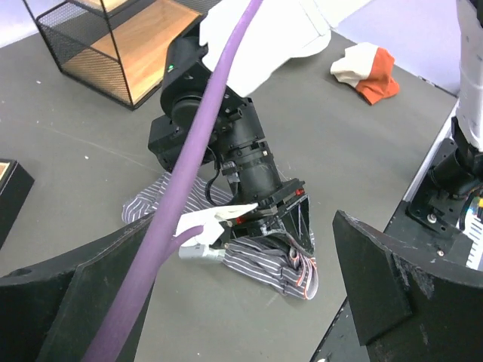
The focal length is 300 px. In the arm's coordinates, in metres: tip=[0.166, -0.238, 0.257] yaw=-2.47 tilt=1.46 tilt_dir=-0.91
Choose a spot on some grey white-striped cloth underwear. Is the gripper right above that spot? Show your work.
Grey white-striped cloth underwear: pixel (289, 271)
Where the gripper would land: (226, 308)
Offset right in the picture ≈ 0.076 m
Offset up in the picture ≈ 0.043 m
Picture right, in the arm's axes = (cos(yaw), sin(yaw)) = (cos(-2.47), sin(-2.47)) = (-0.783, -0.622)
Picture up, in the arm's axes = (-sin(yaw), cos(yaw)) = (0.622, -0.783)
Move = offset right * picture right + offset up * picture up = 0.076 * (-0.783, -0.622) + 0.043 * (0.622, -0.783) = (-0.033, -0.081) m
Goal = tip + move = (0.166, -0.238) + (-0.033, -0.081) = (0.133, -0.319) m
Length of the move = sqrt((-0.033)^2 + (-0.081)^2) = 0.087 m
Lined up (within 0.02 m)? 0.087 >= 0.02, so no
